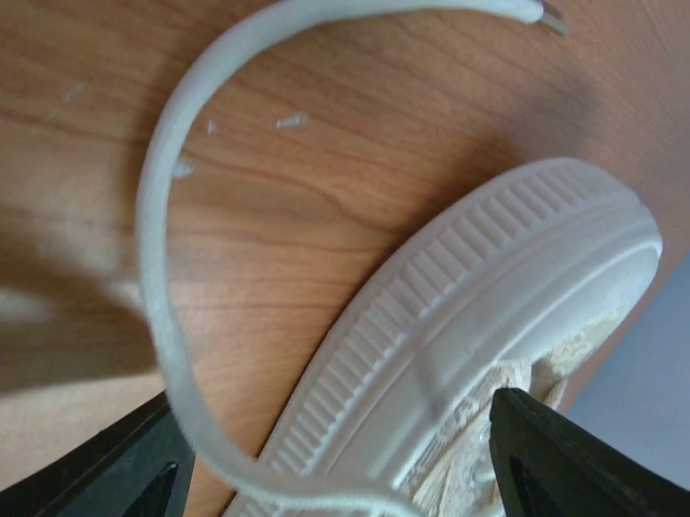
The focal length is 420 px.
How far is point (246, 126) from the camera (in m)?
0.081
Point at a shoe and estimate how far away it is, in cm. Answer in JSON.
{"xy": [507, 291], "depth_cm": 11.1}
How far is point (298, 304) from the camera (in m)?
0.117
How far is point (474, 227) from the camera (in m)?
0.119
